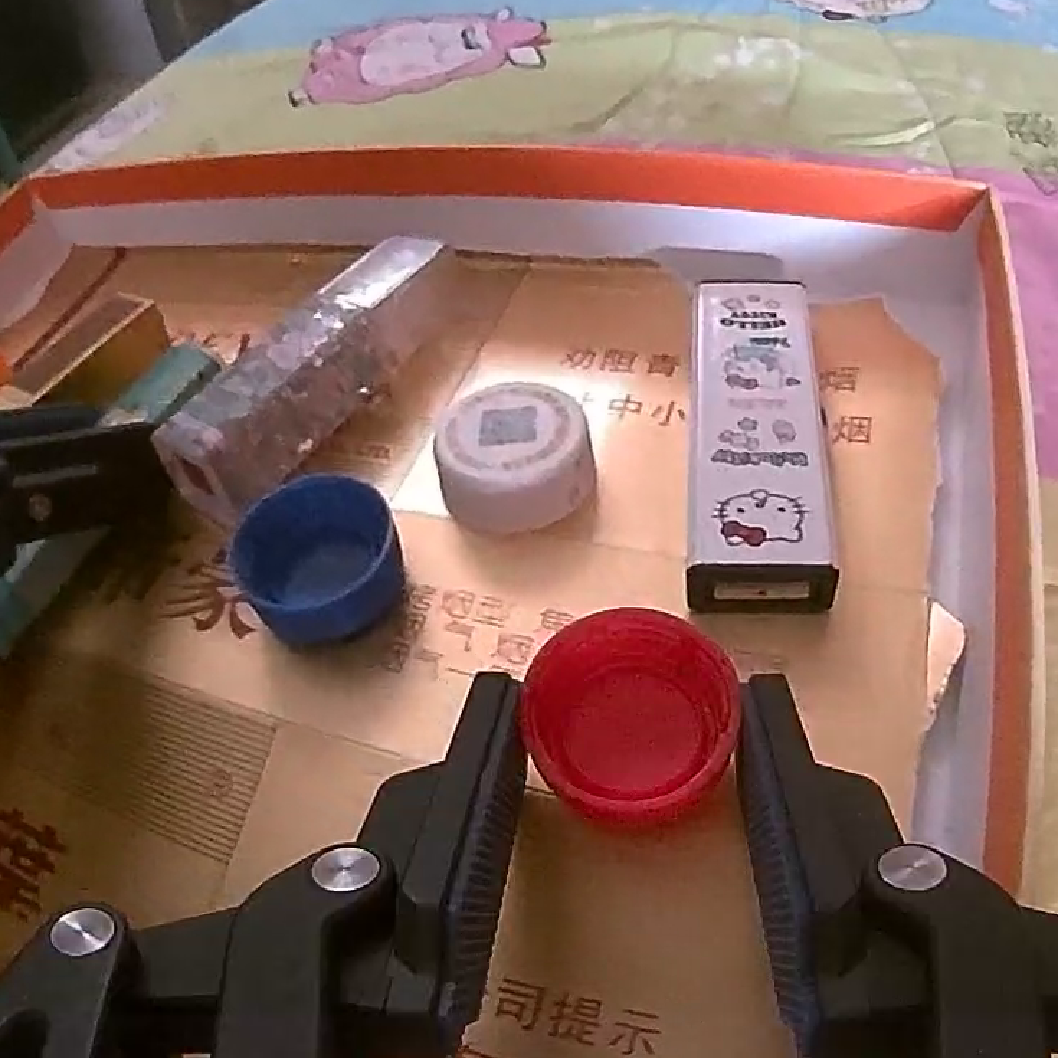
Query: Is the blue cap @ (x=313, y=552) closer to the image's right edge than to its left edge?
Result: no
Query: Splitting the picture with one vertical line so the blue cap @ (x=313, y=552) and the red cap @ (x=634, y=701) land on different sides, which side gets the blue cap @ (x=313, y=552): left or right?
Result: left
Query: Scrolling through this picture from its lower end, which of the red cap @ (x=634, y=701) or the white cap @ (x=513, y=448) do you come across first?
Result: the red cap
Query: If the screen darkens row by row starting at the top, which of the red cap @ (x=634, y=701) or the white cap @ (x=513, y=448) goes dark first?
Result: the white cap
